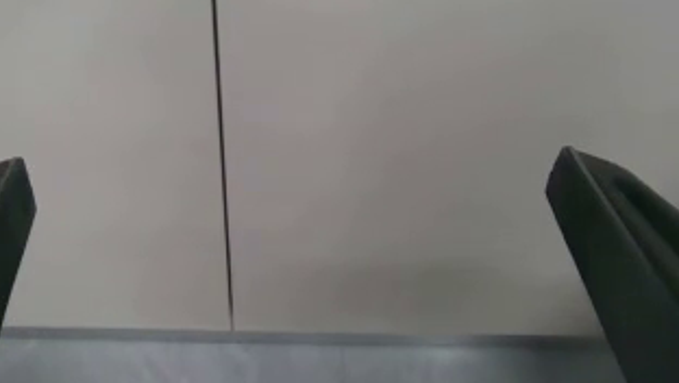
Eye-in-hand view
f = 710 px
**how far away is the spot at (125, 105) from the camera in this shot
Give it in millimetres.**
Approx. 440 mm

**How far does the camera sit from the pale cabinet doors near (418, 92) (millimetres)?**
Approx. 455 mm

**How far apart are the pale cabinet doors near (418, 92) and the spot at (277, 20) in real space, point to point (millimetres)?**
Approx. 104 mm

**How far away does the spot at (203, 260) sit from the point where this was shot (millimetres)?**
Approx. 572 mm

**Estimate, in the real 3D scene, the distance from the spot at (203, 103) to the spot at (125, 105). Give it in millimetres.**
Approx. 50 mm

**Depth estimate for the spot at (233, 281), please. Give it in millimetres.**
Approx. 599 mm

